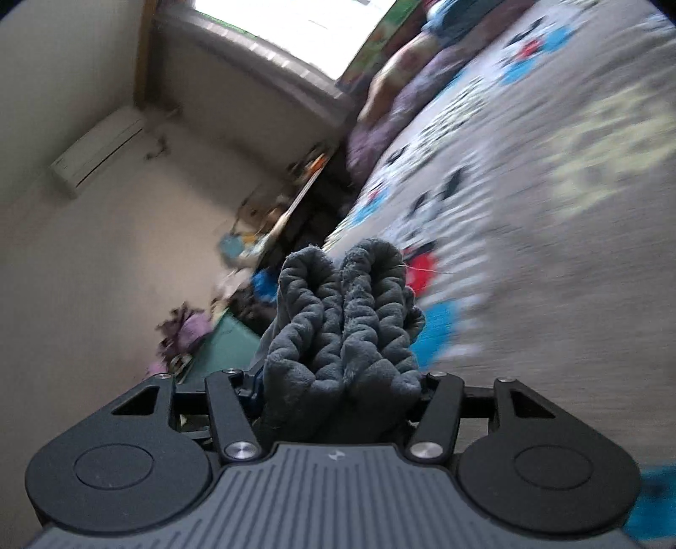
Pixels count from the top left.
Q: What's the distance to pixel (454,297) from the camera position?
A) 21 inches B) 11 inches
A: B
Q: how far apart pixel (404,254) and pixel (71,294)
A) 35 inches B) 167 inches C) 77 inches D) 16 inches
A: C
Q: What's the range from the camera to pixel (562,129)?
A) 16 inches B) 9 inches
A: B
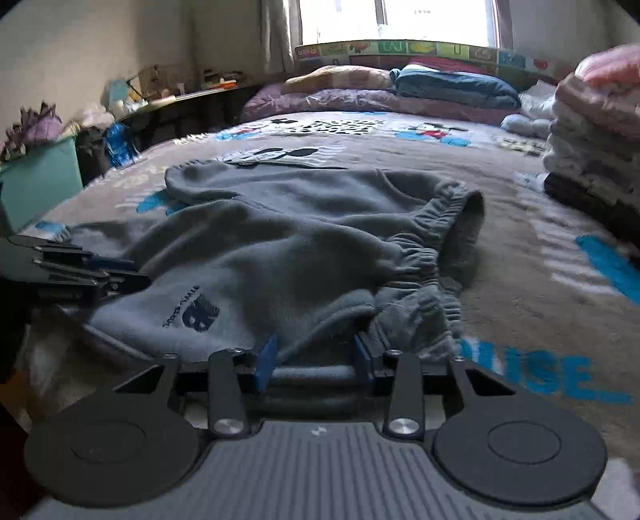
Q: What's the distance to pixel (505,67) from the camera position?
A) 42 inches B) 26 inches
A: A
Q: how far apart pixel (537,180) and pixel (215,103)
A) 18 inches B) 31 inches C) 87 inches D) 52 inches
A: C
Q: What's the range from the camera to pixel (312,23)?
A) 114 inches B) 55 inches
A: B
